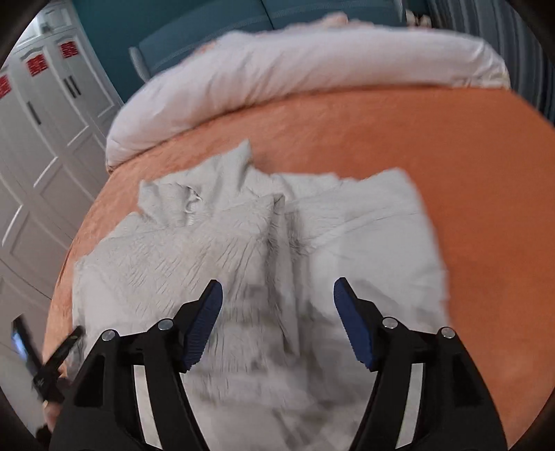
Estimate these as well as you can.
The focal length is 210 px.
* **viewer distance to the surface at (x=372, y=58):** 14.4 in
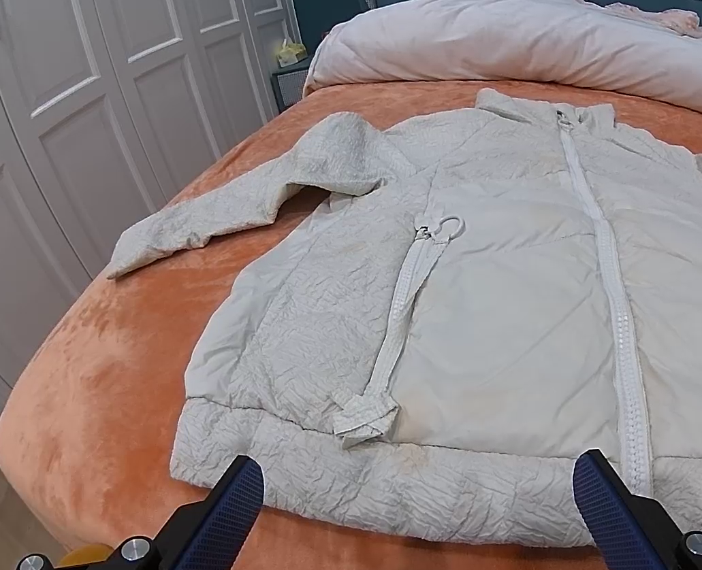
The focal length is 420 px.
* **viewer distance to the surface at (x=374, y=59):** 41.8 in
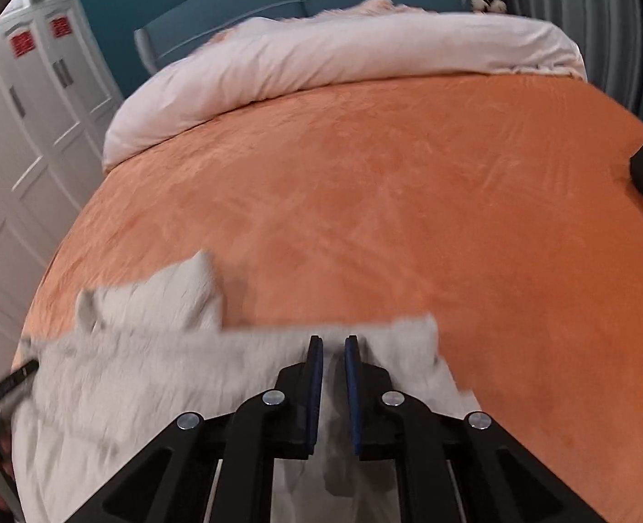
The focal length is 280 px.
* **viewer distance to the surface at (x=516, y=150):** 11.6 in
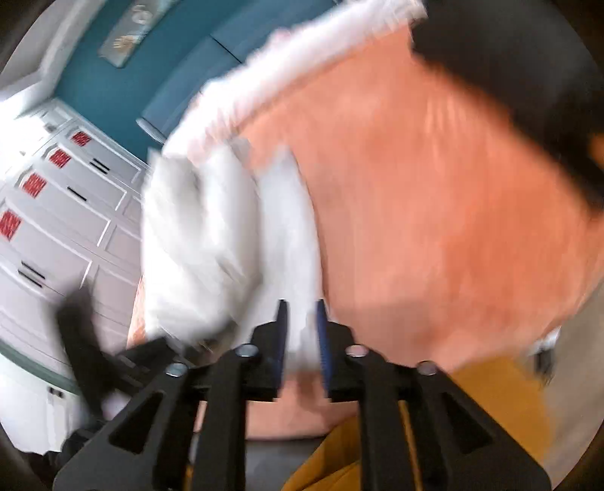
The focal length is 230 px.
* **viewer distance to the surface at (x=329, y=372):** 2.9 in
